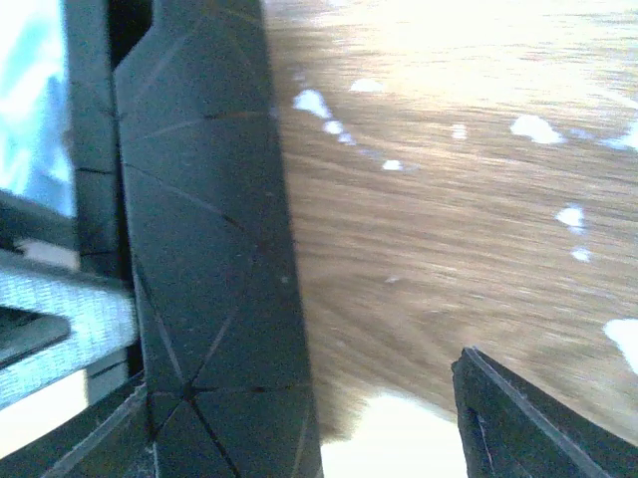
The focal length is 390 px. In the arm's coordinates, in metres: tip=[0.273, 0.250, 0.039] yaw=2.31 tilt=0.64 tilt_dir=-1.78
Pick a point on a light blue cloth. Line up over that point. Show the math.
Light blue cloth: at (34, 60)
Spot straight below the gripper: (359, 349)
Error right in the picture ≈ -0.143 m
Error up in the picture ≈ 0.118 m
Picture right, in the arm's axes = (cos(yaw), sin(yaw)) = (cos(2.31), sin(2.31)) = (-0.674, 0.739)
Picture up, in the arm's axes = (-sin(yaw), cos(yaw)) = (-0.739, -0.674)
Move = error right × picture right + error up × picture up = -0.143 × (-0.674, 0.739) + 0.118 × (-0.739, -0.674) = (0.009, -0.185) m
Target = tip + move = (0.273, 0.250) + (0.009, -0.185) = (0.282, 0.065) m
Distance to move = √(0.009² + (-0.185)²) = 0.185 m
Lined up before moving (within 0.02 m)? 0.185 ≥ 0.02, so no
